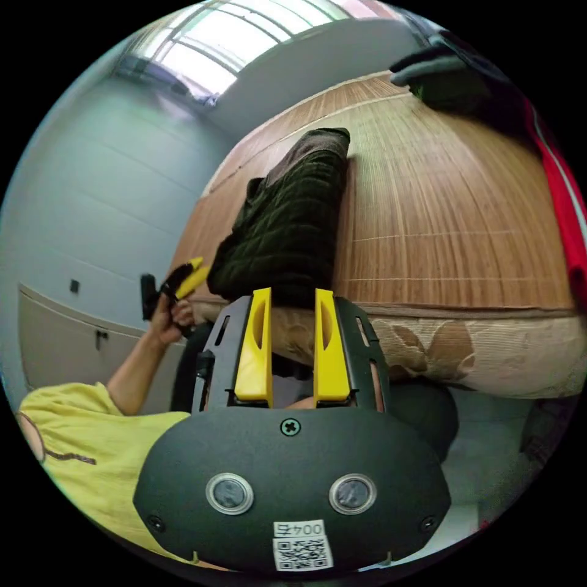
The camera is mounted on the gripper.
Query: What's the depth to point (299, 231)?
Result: Approximately 8.7 inches
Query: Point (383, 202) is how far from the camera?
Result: Approximately 9.0 inches
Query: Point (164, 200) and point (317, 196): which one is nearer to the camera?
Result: Point (317, 196)
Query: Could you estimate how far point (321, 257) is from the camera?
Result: Approximately 8.8 inches
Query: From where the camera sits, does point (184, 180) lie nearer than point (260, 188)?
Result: Nope
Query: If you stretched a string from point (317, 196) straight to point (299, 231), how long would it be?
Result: Approximately 2.6 inches
